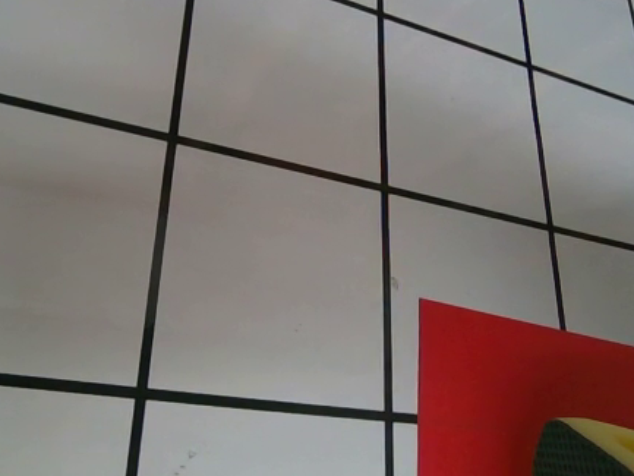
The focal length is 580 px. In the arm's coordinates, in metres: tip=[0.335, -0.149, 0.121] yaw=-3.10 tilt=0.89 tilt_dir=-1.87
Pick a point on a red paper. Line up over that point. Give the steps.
Red paper: at (495, 375)
Where the gripper would land: (124, 448)
Offset right in the image ≈ 0.160 m
Offset up in the image ≈ 0.030 m
Image right, in the arm's axes = (cos(yaw), sin(yaw)) = (cos(-3.10), sin(-3.10)) = (-0.999, -0.042)
Image up, in the arm's axes = (-sin(yaw), cos(yaw)) = (0.042, -0.999)
Move = offset right × image right + offset up × image up = 0.160 × (-0.999, -0.042) + 0.030 × (0.042, -0.999) = (-0.159, -0.037) m
New position = tip + move = (0.335, -0.149) + (-0.159, -0.037) = (0.176, -0.186) m
Length of the move = √((-0.159)² + (-0.037)²) = 0.163 m
Already lined up (within 0.02 m)? 0.163 ≥ 0.02, so no
